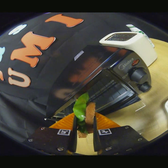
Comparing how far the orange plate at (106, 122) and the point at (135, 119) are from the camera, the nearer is the orange plate at (106, 122).
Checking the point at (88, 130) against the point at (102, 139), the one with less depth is the point at (102, 139).
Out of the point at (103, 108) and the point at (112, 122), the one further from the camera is the point at (103, 108).
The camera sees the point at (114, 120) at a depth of 21.4 cm.
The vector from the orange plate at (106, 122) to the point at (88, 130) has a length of 4.2 cm.
